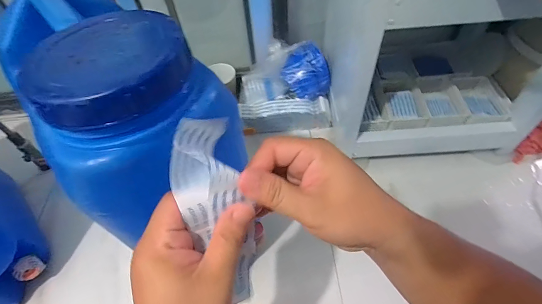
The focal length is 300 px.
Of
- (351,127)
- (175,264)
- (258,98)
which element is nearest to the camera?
(175,264)

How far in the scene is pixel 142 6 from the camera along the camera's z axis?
24.77 inches

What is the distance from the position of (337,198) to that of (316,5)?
24.10 inches

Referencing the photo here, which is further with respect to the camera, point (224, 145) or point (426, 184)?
point (426, 184)

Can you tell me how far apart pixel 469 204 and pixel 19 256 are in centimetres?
81.0

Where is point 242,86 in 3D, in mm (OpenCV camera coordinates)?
(-70, -158, 737)

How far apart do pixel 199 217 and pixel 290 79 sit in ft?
1.646

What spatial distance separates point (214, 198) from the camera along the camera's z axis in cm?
22.2

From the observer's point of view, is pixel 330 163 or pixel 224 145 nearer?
pixel 330 163

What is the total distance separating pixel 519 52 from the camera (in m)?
0.607

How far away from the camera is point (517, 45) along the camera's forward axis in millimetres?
606

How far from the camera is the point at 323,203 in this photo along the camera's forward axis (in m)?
0.217

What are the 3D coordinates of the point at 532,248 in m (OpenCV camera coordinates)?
(0.459, 0.171, 0.530)

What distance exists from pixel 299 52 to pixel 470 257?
1.684ft

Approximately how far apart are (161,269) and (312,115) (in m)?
0.528

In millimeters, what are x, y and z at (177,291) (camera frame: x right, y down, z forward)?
(-63, 93, 195)

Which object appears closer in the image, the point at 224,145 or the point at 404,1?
the point at 224,145

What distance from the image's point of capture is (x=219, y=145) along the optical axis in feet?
0.853

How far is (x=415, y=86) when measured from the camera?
650mm

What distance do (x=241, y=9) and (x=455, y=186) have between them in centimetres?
56.8

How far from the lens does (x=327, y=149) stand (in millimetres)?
239

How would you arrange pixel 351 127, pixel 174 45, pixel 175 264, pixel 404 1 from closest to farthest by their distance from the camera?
pixel 175 264, pixel 174 45, pixel 404 1, pixel 351 127

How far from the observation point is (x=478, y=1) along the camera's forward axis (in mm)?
384
